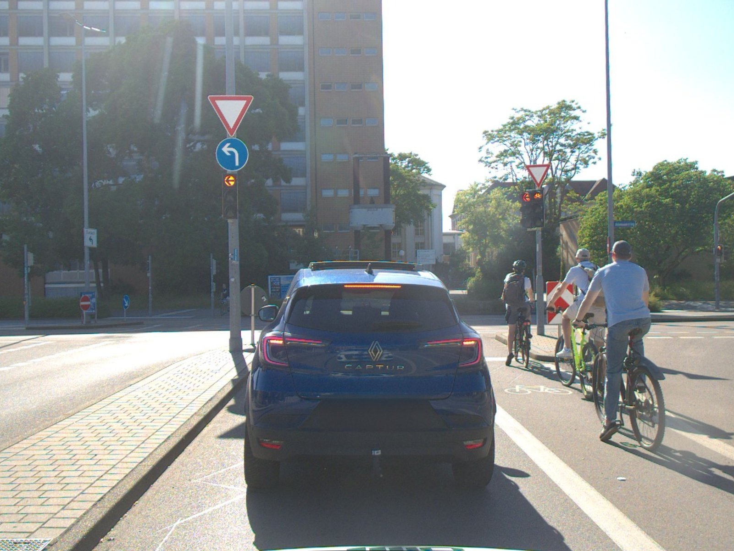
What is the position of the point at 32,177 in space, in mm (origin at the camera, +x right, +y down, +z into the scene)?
(-22555, -6292, 49912)

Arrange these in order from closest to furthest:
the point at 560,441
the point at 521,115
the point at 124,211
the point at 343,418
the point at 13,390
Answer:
the point at 343,418 → the point at 560,441 → the point at 13,390 → the point at 124,211 → the point at 521,115

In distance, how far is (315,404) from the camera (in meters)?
4.82

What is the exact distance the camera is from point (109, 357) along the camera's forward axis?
15.0m

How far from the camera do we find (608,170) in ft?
83.9

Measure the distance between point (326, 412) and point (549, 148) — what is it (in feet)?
225

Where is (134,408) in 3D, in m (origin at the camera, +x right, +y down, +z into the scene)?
(-2.45, 1.34, 7.83)

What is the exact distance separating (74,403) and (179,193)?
4297cm

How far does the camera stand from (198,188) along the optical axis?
51.8 m

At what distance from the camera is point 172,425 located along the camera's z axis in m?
6.95

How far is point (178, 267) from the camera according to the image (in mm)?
51291

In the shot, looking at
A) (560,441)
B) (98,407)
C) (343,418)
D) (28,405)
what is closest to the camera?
(343,418)

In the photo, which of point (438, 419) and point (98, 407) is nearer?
point (438, 419)

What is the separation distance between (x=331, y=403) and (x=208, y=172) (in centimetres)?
4879

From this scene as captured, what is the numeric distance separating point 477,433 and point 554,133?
6585 centimetres

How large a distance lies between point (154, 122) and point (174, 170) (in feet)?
11.8

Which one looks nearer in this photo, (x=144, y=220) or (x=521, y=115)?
(x=144, y=220)

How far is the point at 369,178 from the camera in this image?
7976cm

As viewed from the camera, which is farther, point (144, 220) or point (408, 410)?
point (144, 220)

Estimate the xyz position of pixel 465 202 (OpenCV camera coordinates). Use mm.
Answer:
(10526, -7423, 79032)

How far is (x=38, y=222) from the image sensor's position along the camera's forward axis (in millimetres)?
45827

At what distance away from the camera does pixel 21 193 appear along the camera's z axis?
4992 cm

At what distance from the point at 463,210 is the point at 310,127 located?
60.5 ft
